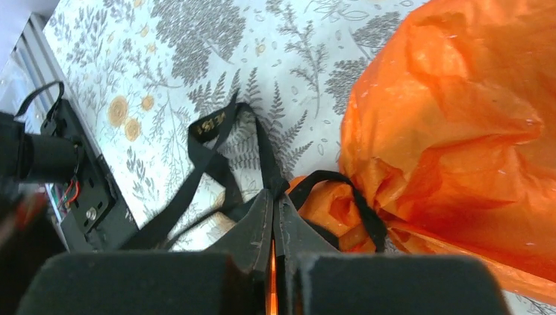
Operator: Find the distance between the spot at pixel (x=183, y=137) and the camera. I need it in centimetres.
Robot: ~34.9 cm
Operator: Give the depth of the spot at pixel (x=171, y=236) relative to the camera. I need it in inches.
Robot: ~13.6 in
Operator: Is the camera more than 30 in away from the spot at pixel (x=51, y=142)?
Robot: nope
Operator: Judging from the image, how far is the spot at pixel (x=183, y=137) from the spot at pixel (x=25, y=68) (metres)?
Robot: ~0.396 m
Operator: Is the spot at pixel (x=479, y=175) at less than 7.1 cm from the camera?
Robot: nope
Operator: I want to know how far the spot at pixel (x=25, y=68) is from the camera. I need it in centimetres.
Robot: ~53.6 cm
